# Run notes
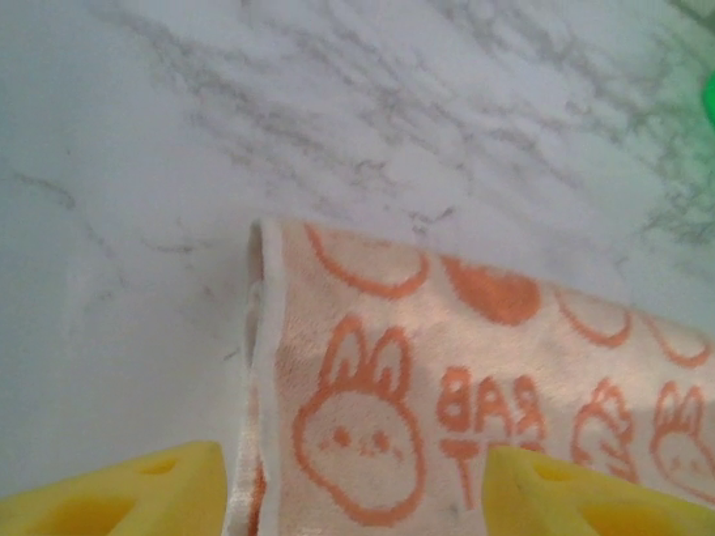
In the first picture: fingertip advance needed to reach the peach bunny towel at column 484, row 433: 0.074 m.
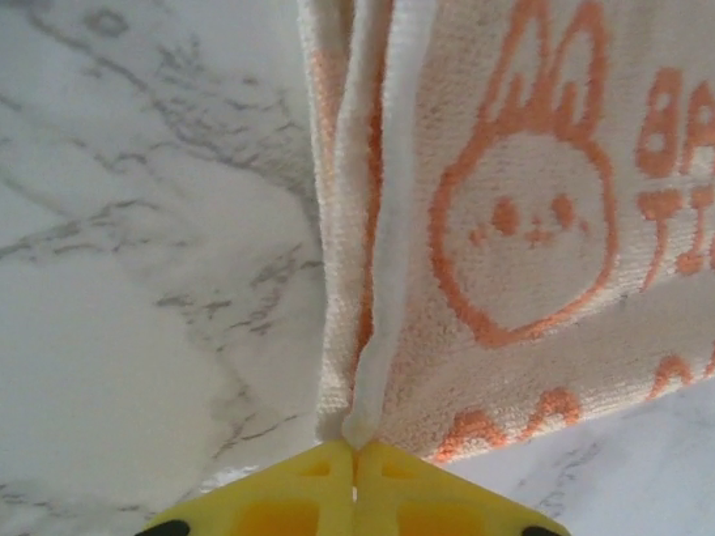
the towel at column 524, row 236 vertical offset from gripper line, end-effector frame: 0.030 m up.
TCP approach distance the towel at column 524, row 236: 0.042 m.
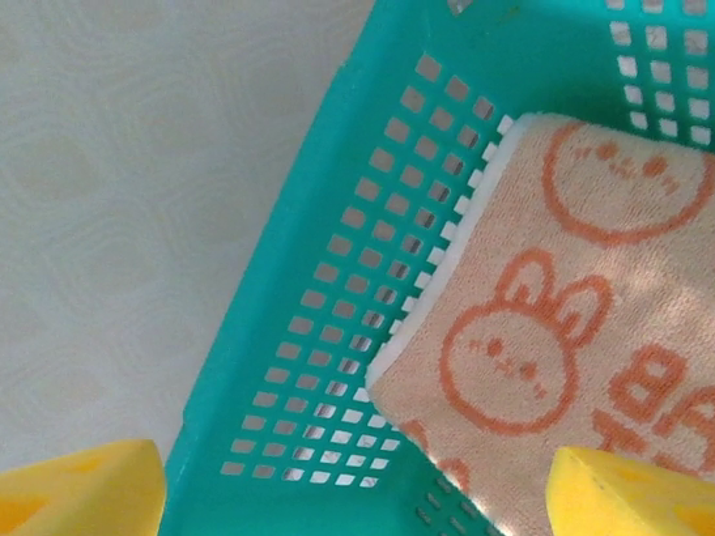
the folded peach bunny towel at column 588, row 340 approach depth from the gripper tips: 0.070 m.
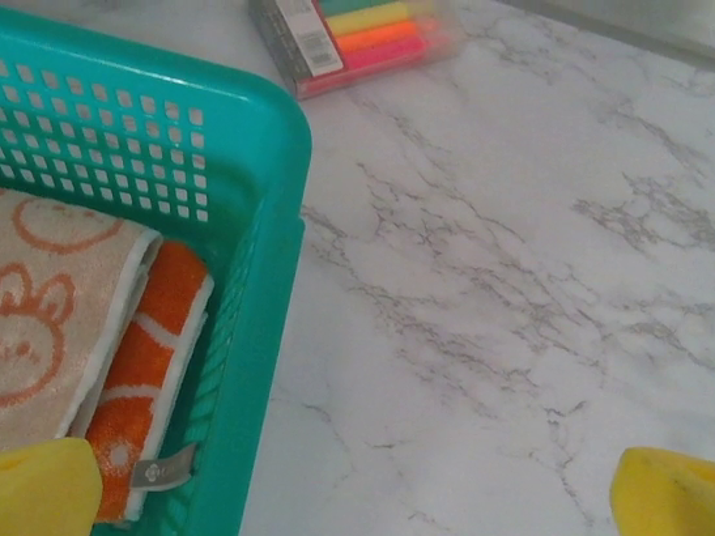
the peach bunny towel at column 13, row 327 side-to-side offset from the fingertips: 0.154 m left.
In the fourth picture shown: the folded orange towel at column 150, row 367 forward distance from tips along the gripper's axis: 0.132 m.
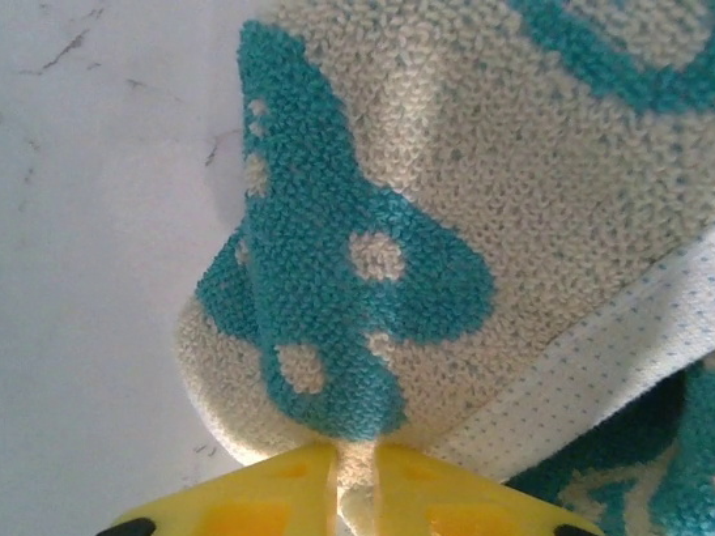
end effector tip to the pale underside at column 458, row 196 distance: 0.056 m.
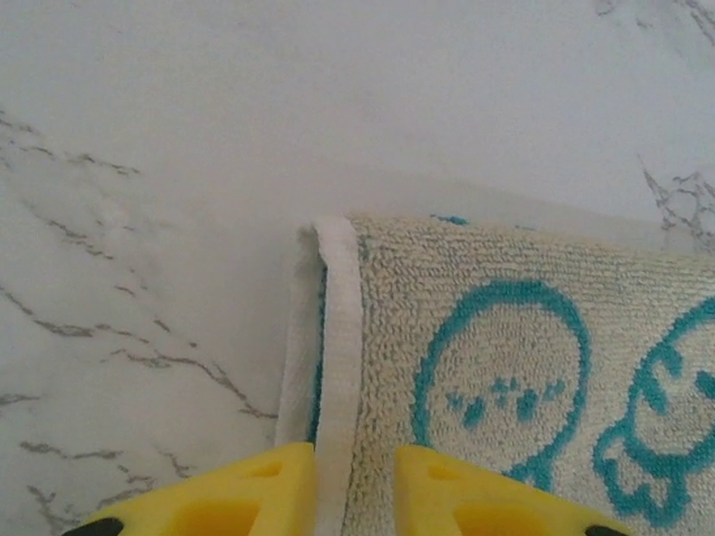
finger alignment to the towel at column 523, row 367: 0.038 m right, 0.005 m up.
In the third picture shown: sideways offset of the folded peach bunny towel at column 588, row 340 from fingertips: 0.074 m right.
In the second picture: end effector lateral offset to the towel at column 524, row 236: 0.038 m right.
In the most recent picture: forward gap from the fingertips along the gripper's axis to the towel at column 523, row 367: 0.027 m.
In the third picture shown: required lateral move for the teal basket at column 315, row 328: Left.
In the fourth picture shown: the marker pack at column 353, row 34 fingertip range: 0.332 m.
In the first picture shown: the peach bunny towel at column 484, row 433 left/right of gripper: Right.
